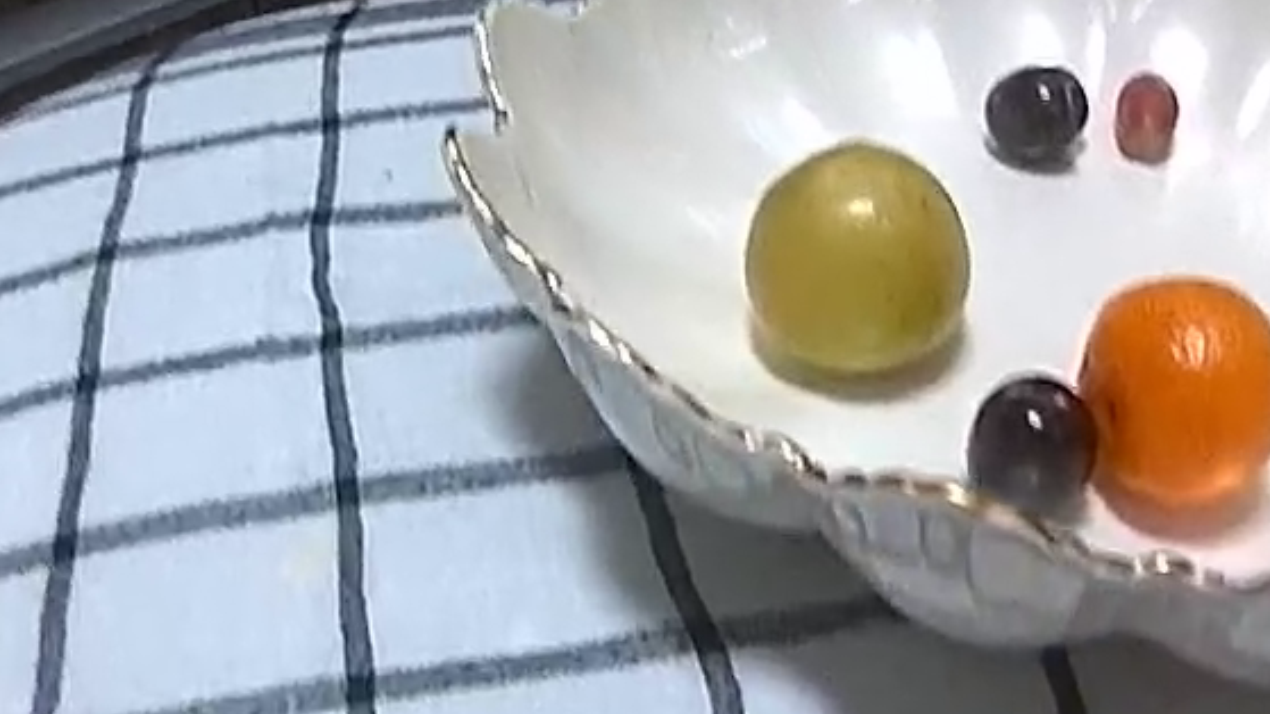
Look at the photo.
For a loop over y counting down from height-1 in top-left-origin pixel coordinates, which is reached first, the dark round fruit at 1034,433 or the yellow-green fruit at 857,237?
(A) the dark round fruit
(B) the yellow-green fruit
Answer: (A)
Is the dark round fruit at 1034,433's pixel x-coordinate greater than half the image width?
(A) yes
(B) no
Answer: (A)
